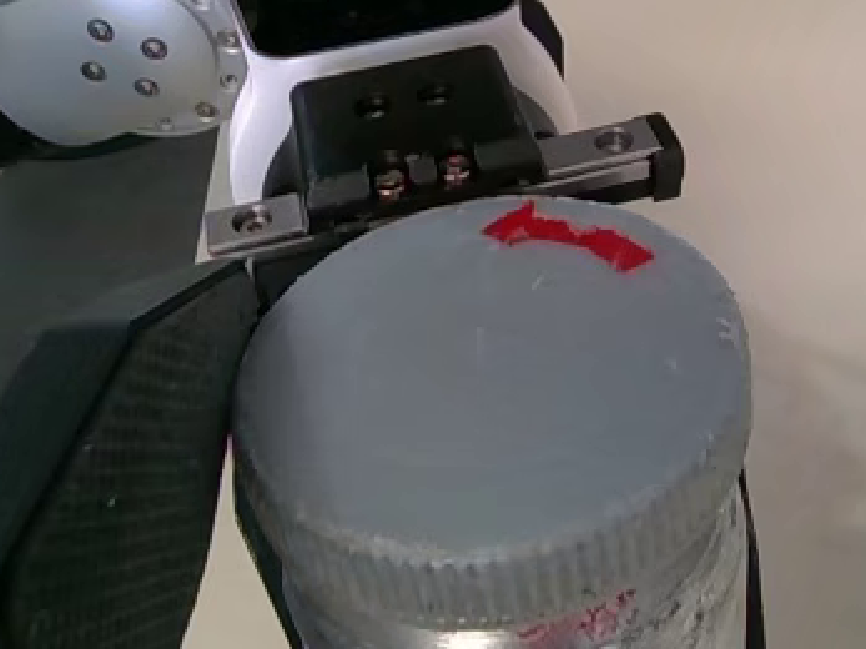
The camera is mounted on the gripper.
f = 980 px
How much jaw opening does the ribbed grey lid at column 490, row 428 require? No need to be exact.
Something like 5 centimetres.

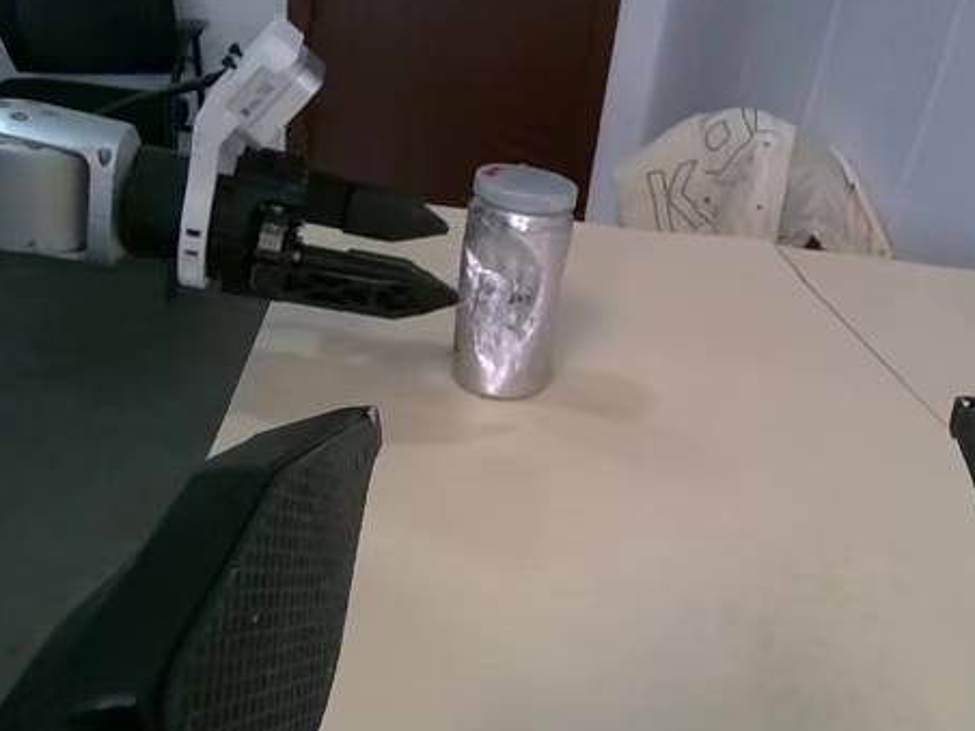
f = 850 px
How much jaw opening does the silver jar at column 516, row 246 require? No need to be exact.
Something like 5 centimetres.

